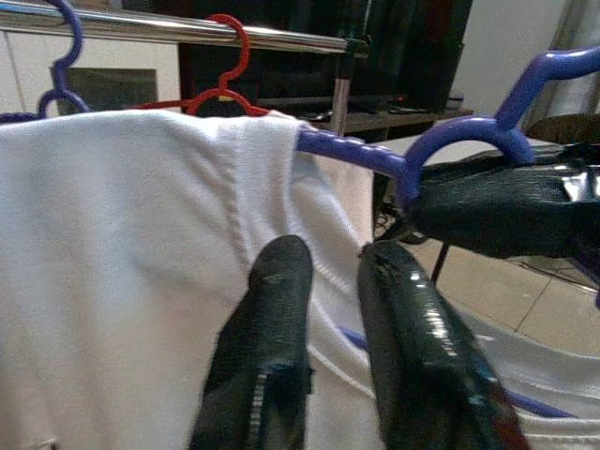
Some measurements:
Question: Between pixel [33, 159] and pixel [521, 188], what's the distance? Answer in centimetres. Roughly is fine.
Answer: 16 centimetres

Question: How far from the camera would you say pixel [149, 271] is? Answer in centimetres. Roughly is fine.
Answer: 15 centimetres

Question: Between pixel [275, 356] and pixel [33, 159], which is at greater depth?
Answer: pixel [33, 159]

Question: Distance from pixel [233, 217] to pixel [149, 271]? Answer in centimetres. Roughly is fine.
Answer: 5 centimetres

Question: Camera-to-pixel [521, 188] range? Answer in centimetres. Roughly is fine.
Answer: 11 centimetres

